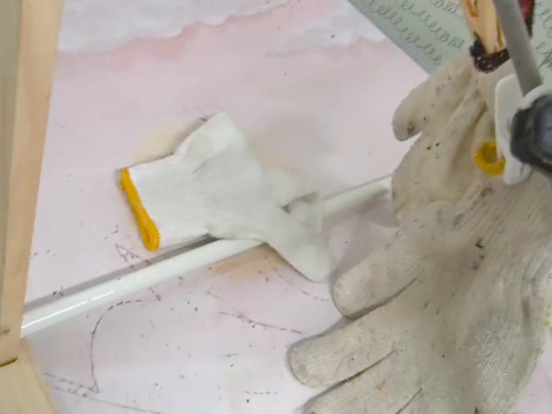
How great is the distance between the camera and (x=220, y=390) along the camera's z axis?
32.7 centimetres

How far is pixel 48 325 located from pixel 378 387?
215 mm

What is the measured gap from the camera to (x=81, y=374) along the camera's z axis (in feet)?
0.992

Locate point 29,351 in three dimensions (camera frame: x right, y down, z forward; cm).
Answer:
(-14.3, 7.8, 28.9)

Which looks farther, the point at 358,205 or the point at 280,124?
the point at 280,124

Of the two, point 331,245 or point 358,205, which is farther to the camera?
point 358,205

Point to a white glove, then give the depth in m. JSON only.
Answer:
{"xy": [221, 183], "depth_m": 0.388}

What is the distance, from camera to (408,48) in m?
0.690

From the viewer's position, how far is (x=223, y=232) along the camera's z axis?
1.214ft

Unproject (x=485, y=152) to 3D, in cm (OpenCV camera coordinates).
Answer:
(12.1, -2.9, 32.5)

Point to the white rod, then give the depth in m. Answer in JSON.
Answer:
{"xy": [139, 279], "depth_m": 0.327}

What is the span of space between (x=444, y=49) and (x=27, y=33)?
2.155 feet

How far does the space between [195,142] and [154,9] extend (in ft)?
0.711

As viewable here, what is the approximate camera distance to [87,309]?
307mm

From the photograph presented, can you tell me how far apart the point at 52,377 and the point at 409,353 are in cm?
23.4

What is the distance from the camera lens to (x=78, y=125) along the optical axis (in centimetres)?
41.9

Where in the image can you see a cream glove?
[441,297]

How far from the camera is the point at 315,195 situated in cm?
41.8

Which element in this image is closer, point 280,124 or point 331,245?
point 331,245

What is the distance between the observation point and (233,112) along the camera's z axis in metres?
0.494
